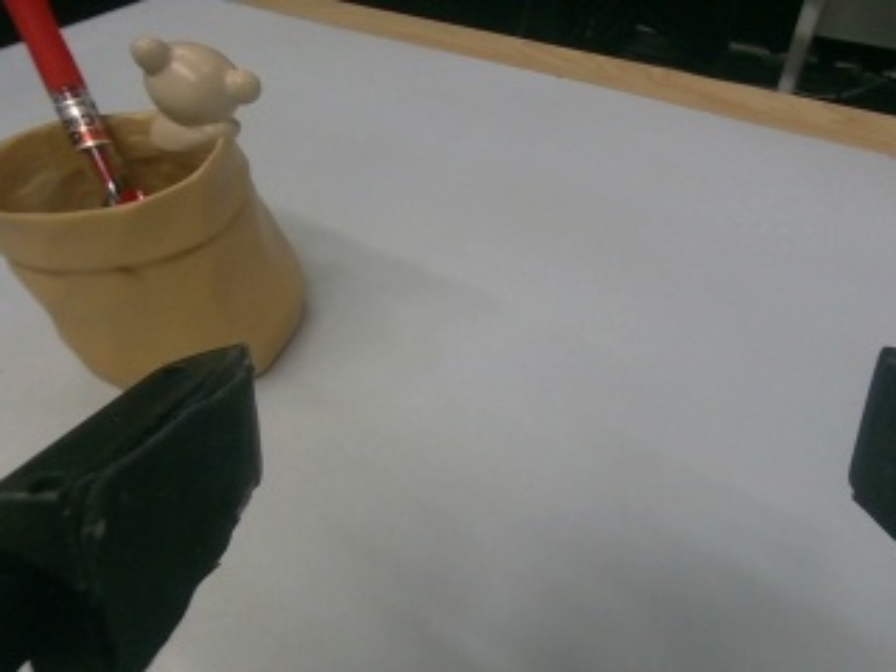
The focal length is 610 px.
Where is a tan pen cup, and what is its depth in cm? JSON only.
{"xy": [161, 275], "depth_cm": 18.0}
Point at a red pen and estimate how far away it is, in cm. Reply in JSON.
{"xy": [91, 141], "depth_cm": 19.6}
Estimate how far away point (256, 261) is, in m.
0.204
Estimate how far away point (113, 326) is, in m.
0.189
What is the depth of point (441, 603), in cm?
16.5
